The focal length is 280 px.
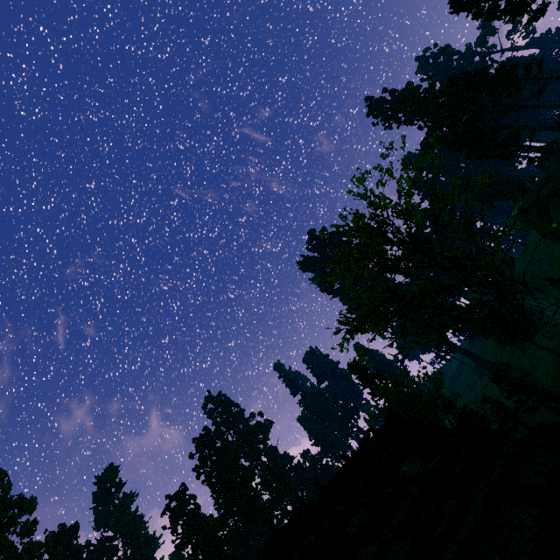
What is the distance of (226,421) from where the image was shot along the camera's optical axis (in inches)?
2916

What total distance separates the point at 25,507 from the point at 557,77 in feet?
328

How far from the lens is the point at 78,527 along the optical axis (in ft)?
255

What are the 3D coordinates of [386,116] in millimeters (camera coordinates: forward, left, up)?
(68062, -25842, 39668)

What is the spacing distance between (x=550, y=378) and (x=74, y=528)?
379 ft

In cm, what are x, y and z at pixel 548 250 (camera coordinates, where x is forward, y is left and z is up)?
(5556, -5322, 582)

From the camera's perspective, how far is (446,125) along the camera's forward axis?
6062 centimetres

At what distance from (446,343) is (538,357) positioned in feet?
67.3

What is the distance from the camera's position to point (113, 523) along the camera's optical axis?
75.6 meters

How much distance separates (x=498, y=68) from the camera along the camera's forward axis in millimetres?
40875

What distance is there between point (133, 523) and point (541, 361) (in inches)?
4040

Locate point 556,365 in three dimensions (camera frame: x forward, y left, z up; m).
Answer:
(35.06, -34.57, -10.68)

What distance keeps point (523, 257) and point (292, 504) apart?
80476 millimetres

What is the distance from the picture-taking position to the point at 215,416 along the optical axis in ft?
260

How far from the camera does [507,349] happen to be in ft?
215

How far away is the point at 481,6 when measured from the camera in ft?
116

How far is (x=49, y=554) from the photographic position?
71188 millimetres
